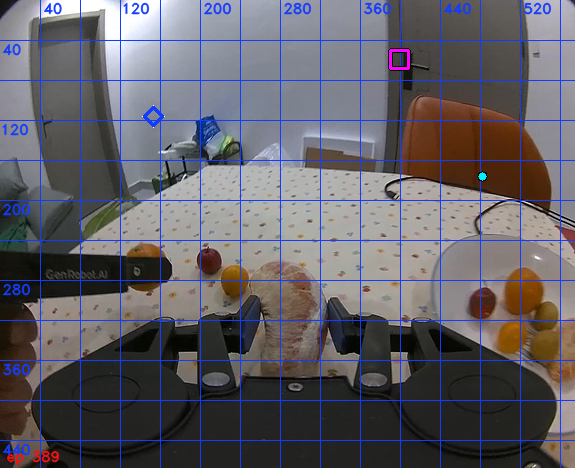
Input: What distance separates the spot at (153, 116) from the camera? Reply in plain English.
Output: Somewhere near 77.8 inches.
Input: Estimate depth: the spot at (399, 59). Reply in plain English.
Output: 47.2 inches or so.
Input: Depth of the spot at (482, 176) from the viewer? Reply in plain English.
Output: That's 21.0 inches.
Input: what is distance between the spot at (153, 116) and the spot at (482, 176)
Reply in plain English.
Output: approx 96.0 inches
